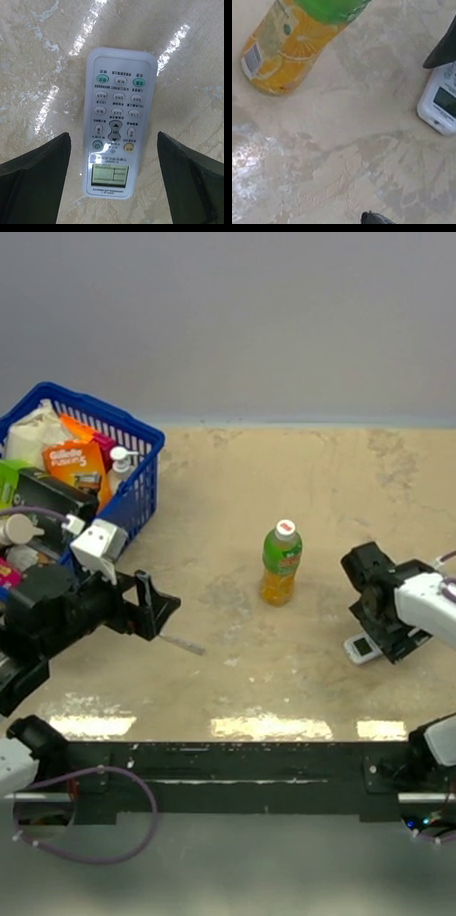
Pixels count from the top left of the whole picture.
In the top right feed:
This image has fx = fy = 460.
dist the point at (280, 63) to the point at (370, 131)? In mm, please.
around 128 millimeters
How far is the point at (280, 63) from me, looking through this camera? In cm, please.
around 38.7 centimeters
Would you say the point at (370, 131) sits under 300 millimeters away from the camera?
nope
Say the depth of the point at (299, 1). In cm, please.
around 32.9 centimeters
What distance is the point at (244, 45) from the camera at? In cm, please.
around 42.3 centimeters
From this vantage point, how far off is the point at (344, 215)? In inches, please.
around 16.3 inches
